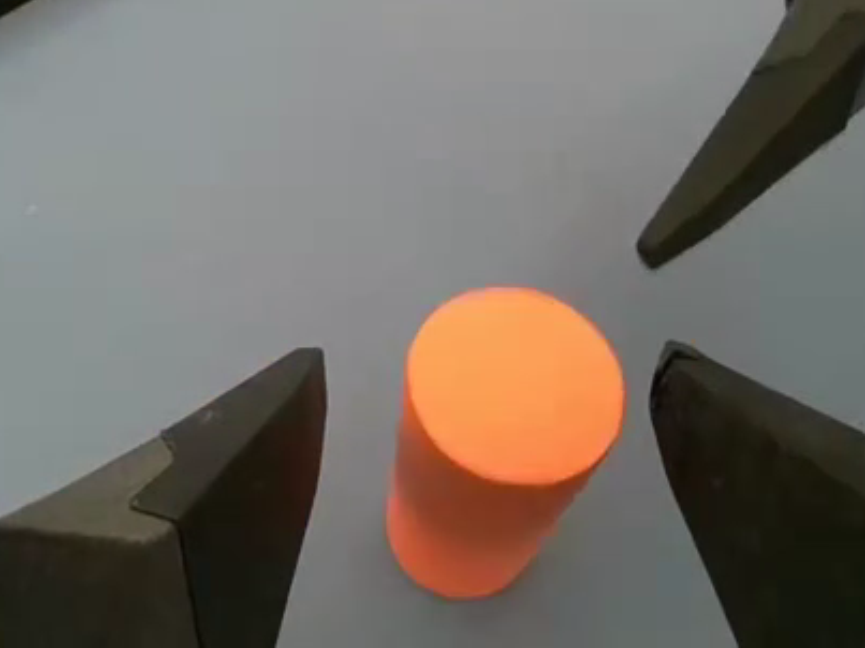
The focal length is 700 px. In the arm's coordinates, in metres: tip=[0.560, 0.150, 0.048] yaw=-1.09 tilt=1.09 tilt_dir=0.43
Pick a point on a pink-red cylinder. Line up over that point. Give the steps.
Pink-red cylinder: pixel (507, 421)
Spot straight below the gripper: (486, 390)
Offset right in the picture ≈ 0.000 m
Offset up in the picture ≈ -0.013 m
Picture right, in the arm's axes = (cos(yaw), sin(yaw)) = (cos(-1.09), sin(-1.09)) = (0.462, -0.887)
Picture up, in the arm's axes = (-sin(yaw), cos(yaw)) = (0.887, 0.462)
Move = offset right × picture right + offset up × picture up = 0.000 × (0.462, -0.887) + (-0.013) × (0.887, 0.462) = (-0.012, -0.006) m
Target = tip + move = (0.560, 0.150) + (-0.012, -0.006) = (0.548, 0.144) m
Distance to move = √((-0.012)² + (-0.006)²) = 0.013 m
Lined up to begin with (within 0.02 m)? 0.013 < 0.02, so yes
